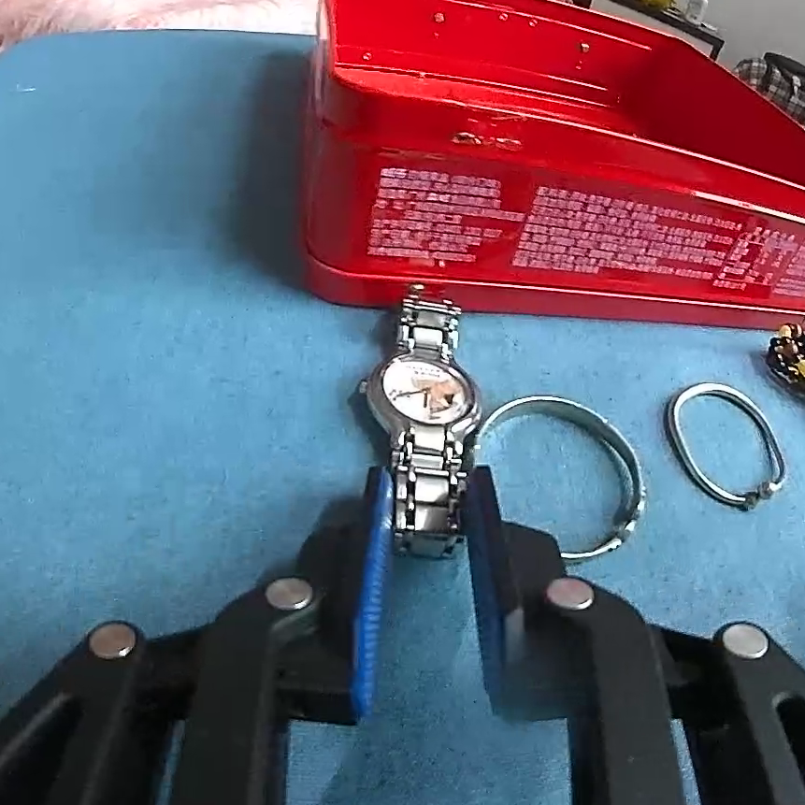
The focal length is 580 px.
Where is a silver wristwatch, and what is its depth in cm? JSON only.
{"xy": [426, 403], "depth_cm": 14.2}
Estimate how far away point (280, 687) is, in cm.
6.0
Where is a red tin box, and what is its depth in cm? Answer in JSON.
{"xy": [505, 150], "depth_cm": 14.0}
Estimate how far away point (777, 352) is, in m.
0.192
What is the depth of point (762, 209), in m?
0.165
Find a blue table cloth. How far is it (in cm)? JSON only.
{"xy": [42, 386], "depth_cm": 12.6}
